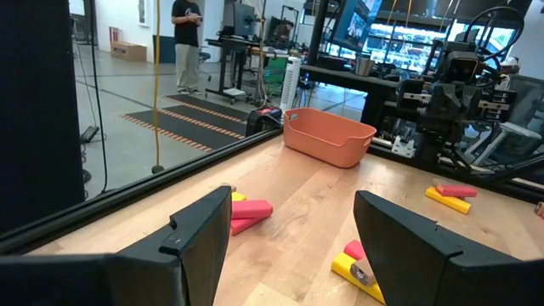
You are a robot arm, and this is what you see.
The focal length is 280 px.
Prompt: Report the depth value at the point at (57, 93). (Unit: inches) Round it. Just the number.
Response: 46

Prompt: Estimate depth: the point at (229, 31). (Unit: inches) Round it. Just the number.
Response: 163

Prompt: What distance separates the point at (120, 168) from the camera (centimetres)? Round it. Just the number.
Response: 209

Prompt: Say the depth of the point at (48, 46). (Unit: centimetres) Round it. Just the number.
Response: 101

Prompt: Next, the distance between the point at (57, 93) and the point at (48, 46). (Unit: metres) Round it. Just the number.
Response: 0.22

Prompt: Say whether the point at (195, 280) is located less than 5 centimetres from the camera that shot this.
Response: No

